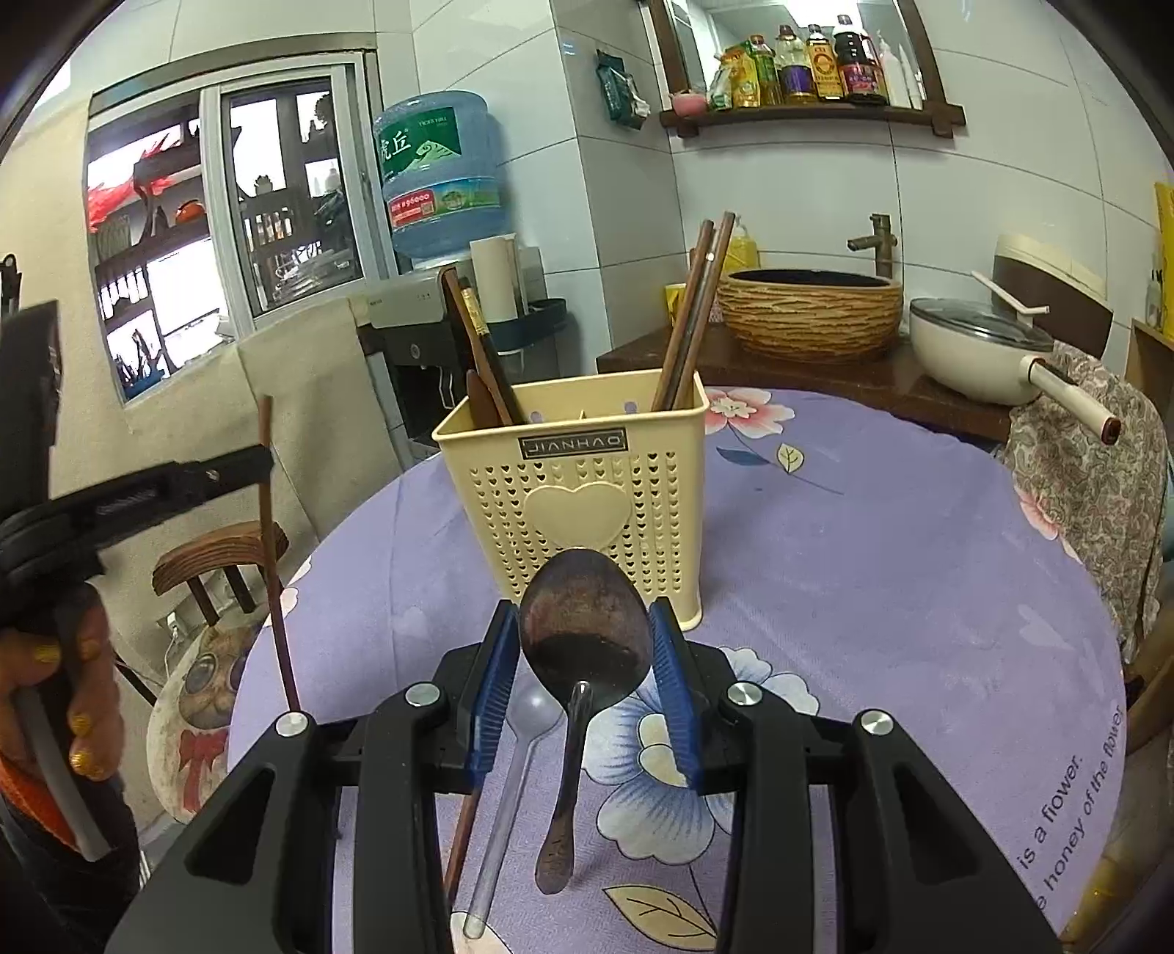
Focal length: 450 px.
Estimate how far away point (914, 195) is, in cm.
64.4
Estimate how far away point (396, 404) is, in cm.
108.2
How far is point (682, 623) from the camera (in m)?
0.287
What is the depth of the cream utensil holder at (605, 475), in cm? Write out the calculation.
Actual size ≈ 13.2 cm
Edges: (458, 492), (702, 500)
Size in the image = sqrt((702 - 458)^2 + (500 - 492)^2) = 244 px
Distance = focal length * actual size / size in the image = 450 * 13.2 / 244 = 24.3 cm
